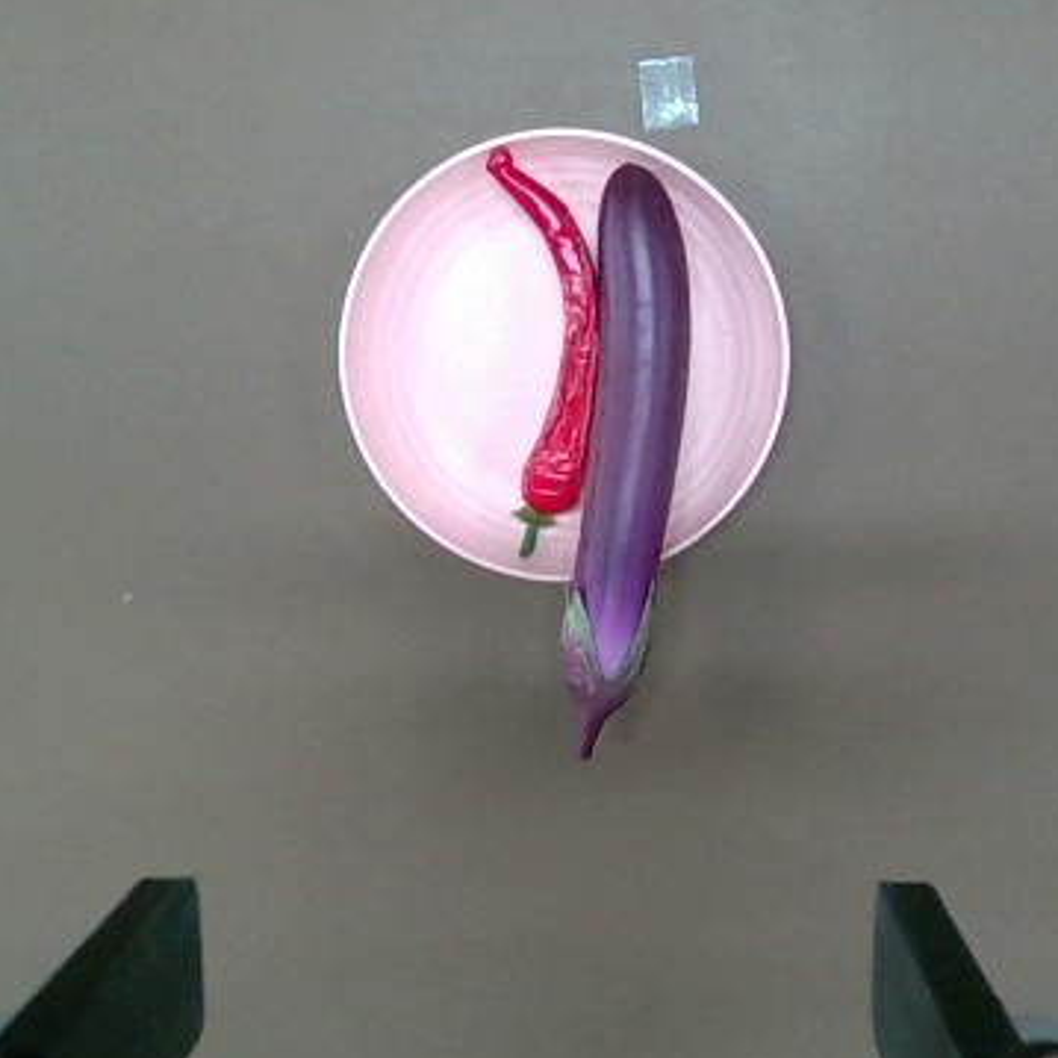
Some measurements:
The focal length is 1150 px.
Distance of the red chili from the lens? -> It's about 50.0 centimeters away.
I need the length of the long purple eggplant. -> I'd guess 22.7 centimeters.
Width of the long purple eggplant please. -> roughly 3.5 centimeters
